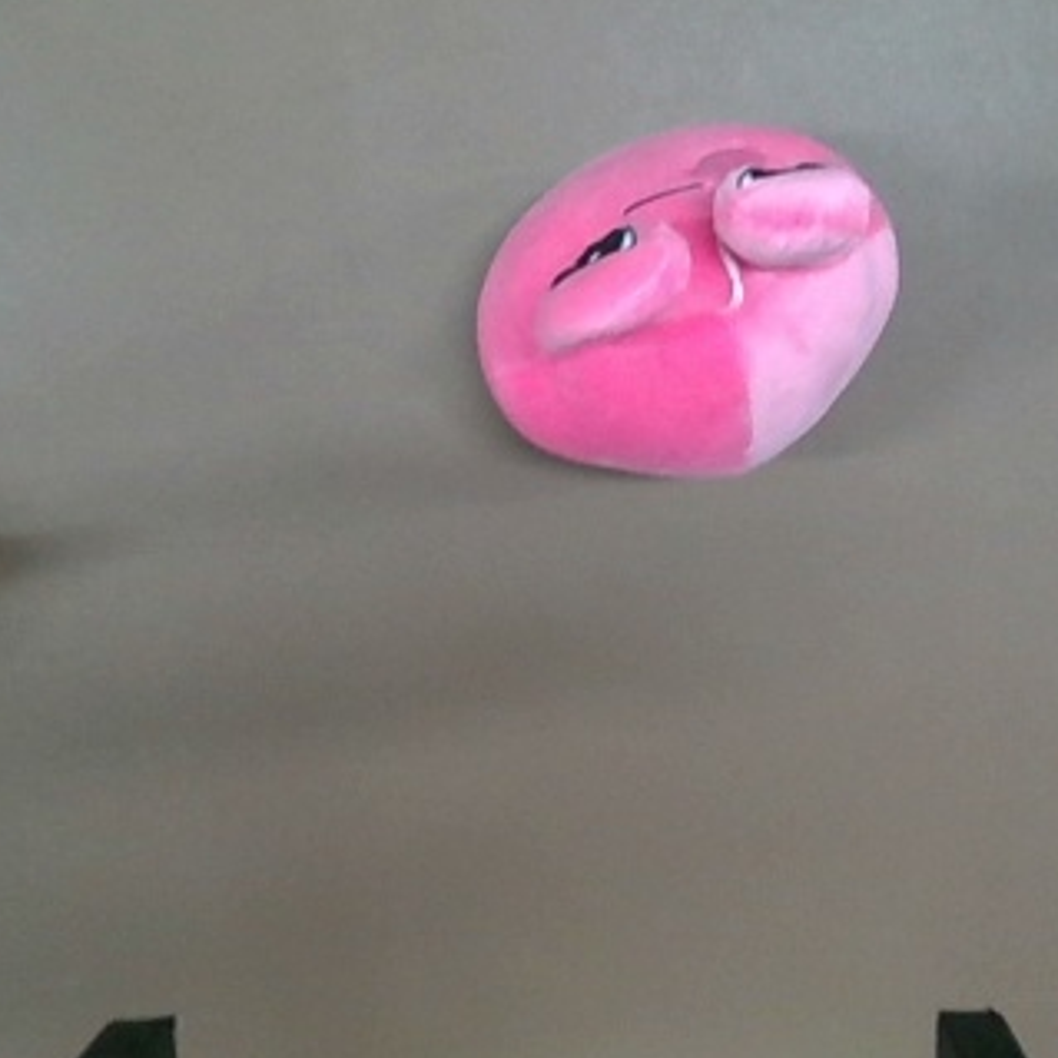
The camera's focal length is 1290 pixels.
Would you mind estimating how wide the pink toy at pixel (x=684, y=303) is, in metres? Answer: About 0.177 m.
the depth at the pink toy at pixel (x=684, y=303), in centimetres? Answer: About 49.6 cm.
